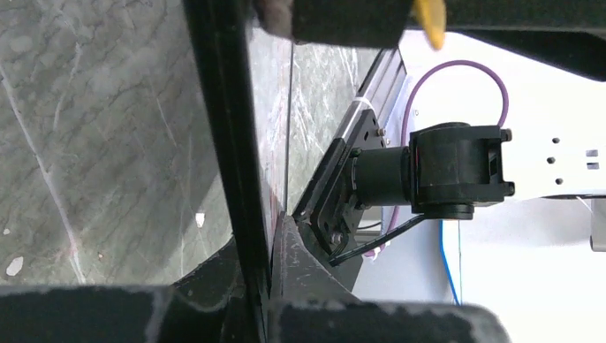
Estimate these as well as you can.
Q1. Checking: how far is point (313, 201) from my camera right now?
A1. Roughly 36.2 cm from the viewpoint.

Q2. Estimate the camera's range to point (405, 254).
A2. Depth: 58.1 cm.

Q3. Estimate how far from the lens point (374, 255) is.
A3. Close to 46.9 cm.

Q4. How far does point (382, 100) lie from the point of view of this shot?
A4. Depth: 54.1 cm.

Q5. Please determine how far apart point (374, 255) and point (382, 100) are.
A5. That's roughly 21.6 cm.

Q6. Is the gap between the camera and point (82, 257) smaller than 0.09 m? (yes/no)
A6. no

